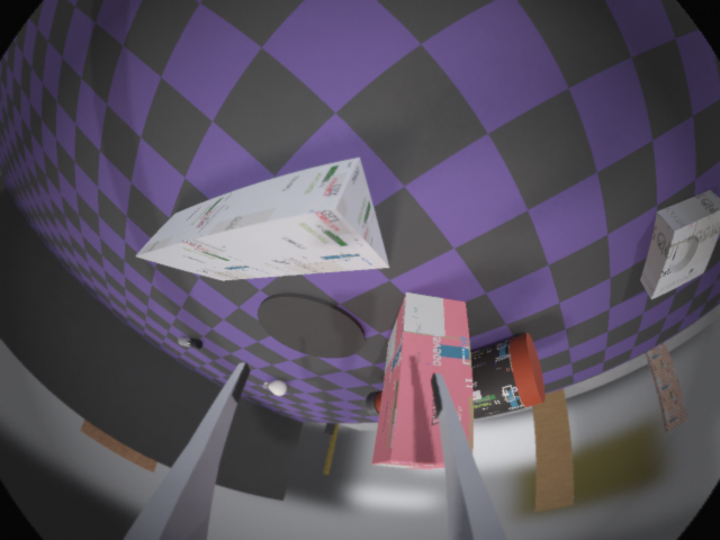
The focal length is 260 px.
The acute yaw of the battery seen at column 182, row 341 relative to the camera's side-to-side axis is 14 degrees.
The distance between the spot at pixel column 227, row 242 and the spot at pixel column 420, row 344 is 12 cm.
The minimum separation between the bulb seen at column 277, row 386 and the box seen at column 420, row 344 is 22 cm.
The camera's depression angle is 44 degrees.
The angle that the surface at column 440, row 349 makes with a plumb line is 0 degrees.
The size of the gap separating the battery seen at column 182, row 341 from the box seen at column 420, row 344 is 28 cm.
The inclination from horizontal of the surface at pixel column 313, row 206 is 89 degrees.
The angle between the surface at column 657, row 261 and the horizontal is 90 degrees.
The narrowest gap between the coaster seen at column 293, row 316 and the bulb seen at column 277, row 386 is 13 cm.
